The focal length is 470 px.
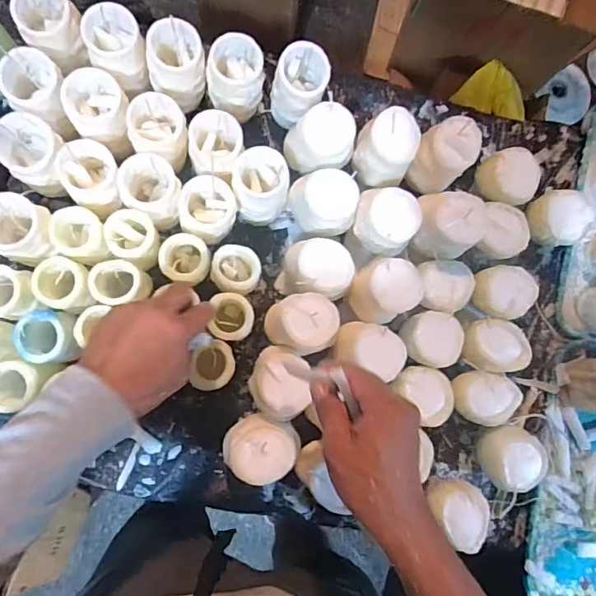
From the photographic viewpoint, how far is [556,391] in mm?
610

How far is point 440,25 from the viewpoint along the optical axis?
3.303 feet

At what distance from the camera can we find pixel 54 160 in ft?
1.57

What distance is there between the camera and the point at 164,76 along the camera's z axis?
532mm

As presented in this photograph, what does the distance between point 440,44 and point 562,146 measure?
51.7cm

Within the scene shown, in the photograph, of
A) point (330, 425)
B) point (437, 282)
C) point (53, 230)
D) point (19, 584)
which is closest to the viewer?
point (330, 425)

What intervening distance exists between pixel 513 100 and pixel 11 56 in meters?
0.97

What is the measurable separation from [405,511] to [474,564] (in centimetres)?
82.0

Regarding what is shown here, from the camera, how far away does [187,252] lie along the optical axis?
0.55 meters

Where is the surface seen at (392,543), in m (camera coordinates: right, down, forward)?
(0.068, 0.178, 0.337)

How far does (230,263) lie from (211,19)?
1009mm

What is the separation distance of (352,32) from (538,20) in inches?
21.74

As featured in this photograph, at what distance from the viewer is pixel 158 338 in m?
0.37

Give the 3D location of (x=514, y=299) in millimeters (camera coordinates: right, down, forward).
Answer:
(268, 2, 578)

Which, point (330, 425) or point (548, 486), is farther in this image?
point (548, 486)

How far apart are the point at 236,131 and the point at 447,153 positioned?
0.24m

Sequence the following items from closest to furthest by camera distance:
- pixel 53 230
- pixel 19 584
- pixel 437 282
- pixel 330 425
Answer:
pixel 330 425, pixel 53 230, pixel 437 282, pixel 19 584

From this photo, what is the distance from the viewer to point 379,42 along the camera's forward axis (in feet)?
3.81

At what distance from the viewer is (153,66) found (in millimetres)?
522

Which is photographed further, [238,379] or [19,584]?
[19,584]

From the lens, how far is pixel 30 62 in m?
0.51

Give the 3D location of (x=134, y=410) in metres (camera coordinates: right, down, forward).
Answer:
(-0.127, 0.087, 0.362)

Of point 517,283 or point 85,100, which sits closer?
point 85,100
